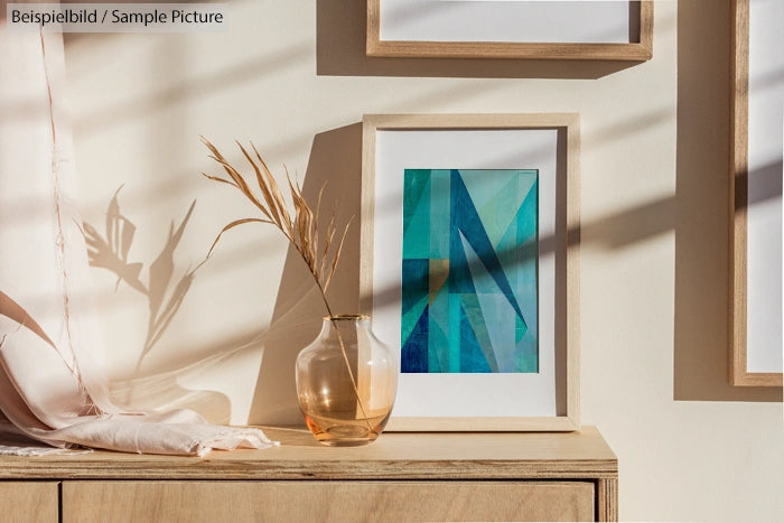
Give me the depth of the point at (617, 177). approx. 181.4 centimeters
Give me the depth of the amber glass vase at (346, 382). approx. 168.4 centimeters
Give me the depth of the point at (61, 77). approx. 179.9 centimeters
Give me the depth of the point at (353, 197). approx. 181.8 centimeters
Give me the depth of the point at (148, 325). approx. 183.2 centimeters
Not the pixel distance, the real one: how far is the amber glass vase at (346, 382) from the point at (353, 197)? approx. 29.3 centimeters
